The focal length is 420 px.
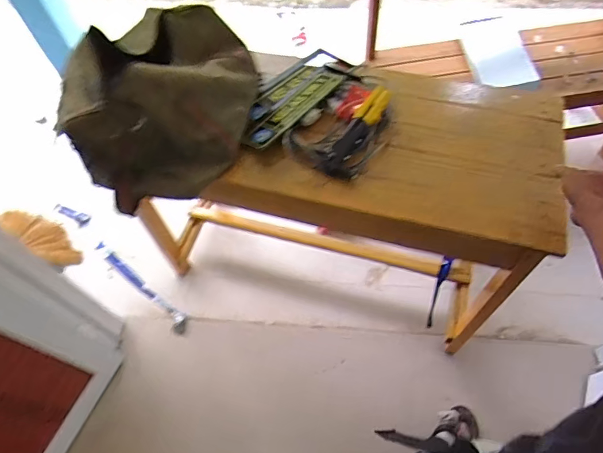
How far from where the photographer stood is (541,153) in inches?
36.30

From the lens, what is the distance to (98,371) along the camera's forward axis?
1.30 meters

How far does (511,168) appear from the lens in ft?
2.97

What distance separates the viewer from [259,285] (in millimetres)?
1597

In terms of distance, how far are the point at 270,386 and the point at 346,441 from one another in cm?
32.8

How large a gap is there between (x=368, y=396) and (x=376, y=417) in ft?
0.26

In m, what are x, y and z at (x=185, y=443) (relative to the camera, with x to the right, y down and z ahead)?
(-0.379, 0.709, 1.358)

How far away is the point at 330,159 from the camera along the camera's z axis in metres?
0.91

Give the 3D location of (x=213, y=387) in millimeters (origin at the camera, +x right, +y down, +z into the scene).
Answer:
(-305, 558, 1438)

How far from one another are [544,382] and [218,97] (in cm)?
135.4

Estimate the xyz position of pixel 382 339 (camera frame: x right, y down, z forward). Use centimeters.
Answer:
(28.2, 39.4, 145.0)

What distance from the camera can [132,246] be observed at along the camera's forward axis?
167.8cm

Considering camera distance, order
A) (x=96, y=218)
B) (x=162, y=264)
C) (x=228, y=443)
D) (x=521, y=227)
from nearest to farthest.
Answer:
(x=521, y=227) → (x=228, y=443) → (x=162, y=264) → (x=96, y=218)

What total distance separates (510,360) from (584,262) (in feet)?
1.53

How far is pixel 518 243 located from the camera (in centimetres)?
81.5

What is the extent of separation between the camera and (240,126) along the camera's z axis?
93.9cm

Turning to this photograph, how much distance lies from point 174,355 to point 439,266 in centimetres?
95.0

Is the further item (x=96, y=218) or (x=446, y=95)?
(x=96, y=218)

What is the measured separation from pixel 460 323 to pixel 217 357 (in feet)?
2.68

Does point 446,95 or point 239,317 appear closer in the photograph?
point 446,95

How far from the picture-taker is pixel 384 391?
1.46m

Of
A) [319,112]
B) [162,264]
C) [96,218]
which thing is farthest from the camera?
[96,218]

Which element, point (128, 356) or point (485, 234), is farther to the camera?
point (128, 356)
